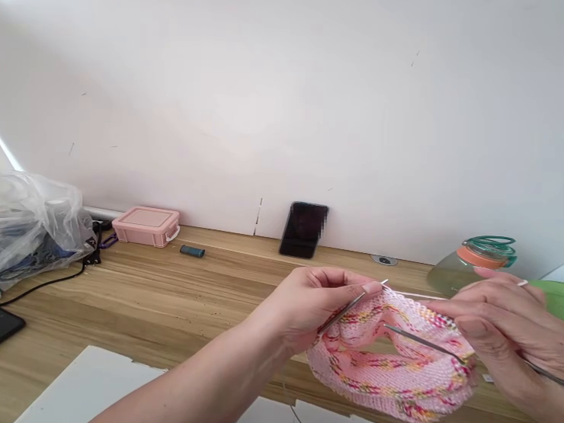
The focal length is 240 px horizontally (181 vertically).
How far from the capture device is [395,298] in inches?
9.00

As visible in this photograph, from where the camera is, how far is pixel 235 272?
18.90 inches

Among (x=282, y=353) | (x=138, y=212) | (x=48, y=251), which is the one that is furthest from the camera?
(x=138, y=212)

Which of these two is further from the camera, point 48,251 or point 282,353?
point 48,251

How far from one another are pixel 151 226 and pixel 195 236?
0.380ft

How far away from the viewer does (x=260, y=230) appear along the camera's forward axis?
0.604 m

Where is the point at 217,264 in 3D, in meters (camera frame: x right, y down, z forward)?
(-0.134, 0.144, 0.492)

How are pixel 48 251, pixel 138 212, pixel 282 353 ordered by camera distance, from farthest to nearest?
pixel 138 212 → pixel 48 251 → pixel 282 353

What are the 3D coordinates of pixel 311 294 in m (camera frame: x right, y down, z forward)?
(0.024, 0.092, 0.212)

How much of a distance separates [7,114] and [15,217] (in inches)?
15.63

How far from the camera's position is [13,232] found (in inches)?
14.29

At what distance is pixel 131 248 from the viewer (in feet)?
1.598

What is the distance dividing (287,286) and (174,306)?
0.886ft

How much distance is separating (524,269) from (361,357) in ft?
1.962

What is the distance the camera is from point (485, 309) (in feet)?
0.630

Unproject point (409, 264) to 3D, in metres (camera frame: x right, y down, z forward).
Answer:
(0.292, 0.163, 0.612)

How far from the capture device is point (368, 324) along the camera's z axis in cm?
23.7

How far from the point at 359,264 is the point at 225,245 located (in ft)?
1.008

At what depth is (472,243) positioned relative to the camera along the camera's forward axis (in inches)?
19.14

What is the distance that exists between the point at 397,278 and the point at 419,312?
373 millimetres

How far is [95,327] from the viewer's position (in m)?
0.332
